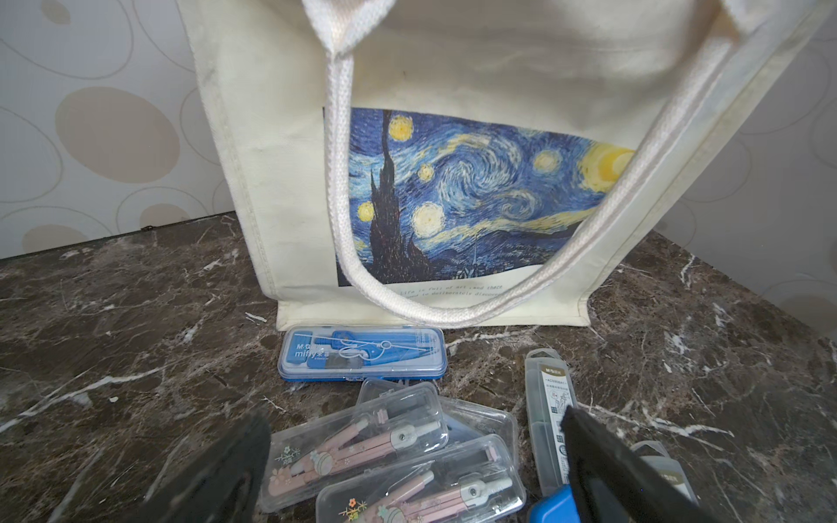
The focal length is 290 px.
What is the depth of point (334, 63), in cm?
11.6
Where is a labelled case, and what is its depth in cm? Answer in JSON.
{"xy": [472, 420], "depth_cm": 25.3}
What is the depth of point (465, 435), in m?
0.235
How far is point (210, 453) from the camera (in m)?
0.074
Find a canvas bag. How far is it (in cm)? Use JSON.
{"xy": [649, 77], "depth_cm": 15.4}
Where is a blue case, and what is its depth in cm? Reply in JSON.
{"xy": [327, 353], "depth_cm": 27.5}
